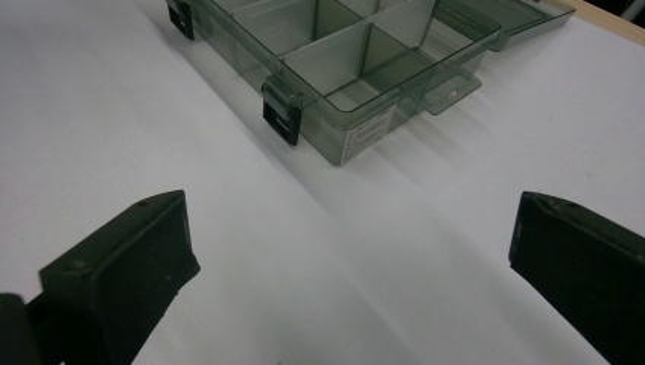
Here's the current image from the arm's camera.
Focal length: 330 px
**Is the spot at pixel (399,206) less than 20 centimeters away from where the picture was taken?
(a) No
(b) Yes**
b

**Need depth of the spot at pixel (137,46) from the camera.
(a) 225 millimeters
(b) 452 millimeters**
a

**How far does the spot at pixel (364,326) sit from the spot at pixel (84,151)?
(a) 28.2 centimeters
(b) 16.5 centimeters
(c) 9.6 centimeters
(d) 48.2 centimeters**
b

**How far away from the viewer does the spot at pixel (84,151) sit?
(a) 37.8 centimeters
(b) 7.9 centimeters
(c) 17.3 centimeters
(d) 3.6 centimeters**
c

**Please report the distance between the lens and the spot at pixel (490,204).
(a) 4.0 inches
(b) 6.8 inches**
b

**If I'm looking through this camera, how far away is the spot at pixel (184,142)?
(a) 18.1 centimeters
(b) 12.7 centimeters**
a

